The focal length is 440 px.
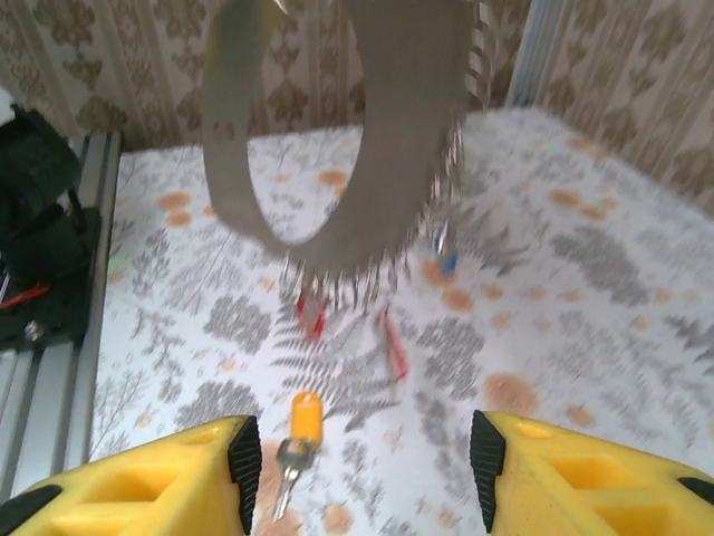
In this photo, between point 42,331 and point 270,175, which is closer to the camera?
point 42,331

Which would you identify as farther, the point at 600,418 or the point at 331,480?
the point at 600,418

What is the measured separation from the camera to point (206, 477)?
66 mm

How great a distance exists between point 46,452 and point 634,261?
567 mm

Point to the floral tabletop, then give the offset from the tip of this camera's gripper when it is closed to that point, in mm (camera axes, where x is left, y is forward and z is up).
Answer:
[557,335], offset (-178, 301, -26)

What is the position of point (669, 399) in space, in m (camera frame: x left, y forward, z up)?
(-0.251, 0.349, -0.106)

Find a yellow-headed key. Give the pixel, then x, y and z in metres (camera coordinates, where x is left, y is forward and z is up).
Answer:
(302, 420), at (0.043, 0.323, -0.113)

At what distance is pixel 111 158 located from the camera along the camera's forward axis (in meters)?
0.60

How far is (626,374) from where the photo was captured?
36.6 cm

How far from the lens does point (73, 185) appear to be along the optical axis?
1.241 feet

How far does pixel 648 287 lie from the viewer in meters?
0.45

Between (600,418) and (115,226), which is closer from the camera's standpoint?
(600,418)

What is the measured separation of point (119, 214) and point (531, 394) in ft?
1.57

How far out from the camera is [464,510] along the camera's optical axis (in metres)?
0.28

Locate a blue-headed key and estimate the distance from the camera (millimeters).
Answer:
(447, 261), 463 millimeters

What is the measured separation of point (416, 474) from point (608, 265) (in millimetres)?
322

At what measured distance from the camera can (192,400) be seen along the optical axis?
1.096ft

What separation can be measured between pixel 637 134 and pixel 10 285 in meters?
0.83

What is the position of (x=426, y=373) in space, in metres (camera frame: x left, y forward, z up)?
(-0.055, 0.360, -0.087)

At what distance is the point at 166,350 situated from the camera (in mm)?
368
